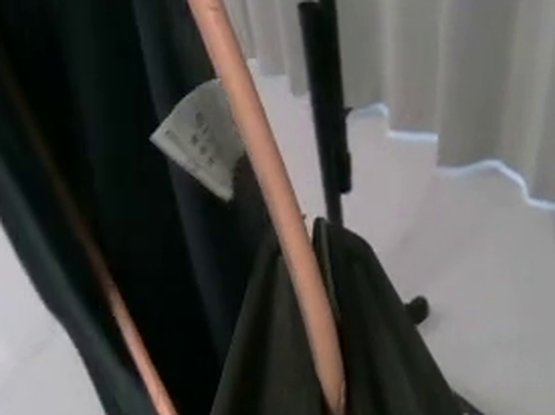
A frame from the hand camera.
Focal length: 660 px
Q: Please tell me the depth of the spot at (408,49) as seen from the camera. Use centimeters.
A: 158.8cm
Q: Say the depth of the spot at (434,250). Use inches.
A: 56.9in
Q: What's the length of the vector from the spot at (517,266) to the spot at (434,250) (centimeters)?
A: 17.5cm
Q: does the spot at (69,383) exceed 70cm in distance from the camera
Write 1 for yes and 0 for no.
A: 1
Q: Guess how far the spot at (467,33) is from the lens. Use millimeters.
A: 1407mm
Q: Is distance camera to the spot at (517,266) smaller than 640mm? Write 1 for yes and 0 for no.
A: 0
